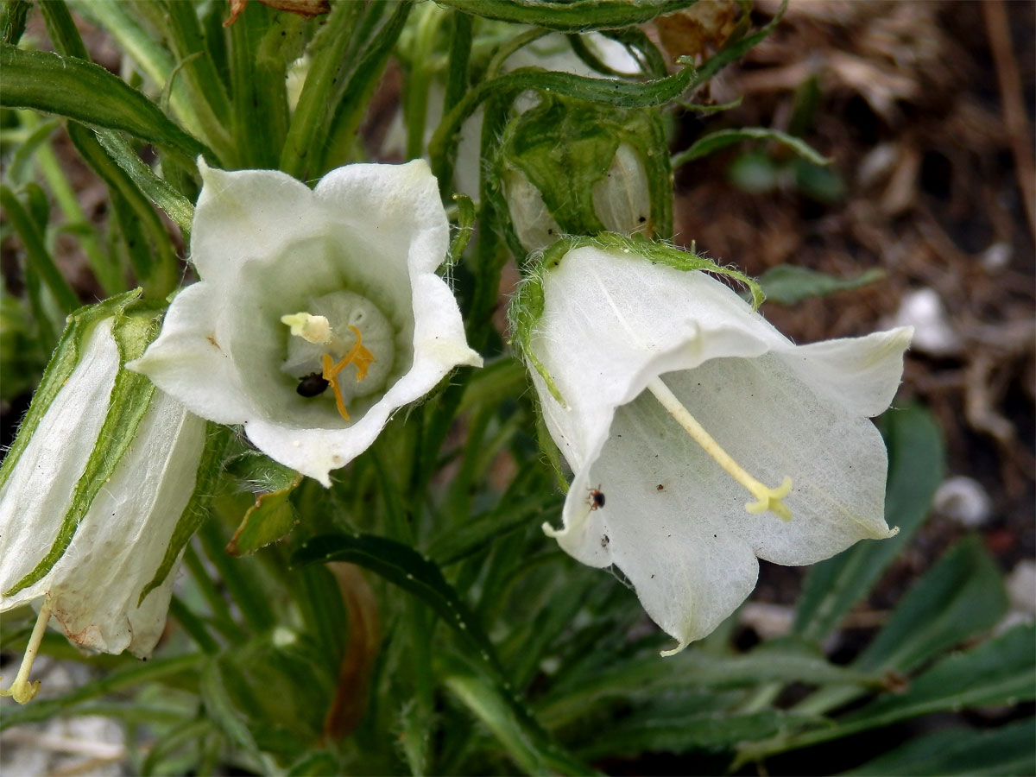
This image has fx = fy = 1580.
If I'm looking through this camera, how far away is the nodding white flower at <699, 428>? Roughly is fine.
=> 15 centimeters
how far apart the nodding white flower at <699, 428> and pixel <599, 3>
Roughly is fine.
=> 4 centimeters
So how far away from us is pixel <599, 3> in this picture? Roughly is fine.
=> 16 centimeters
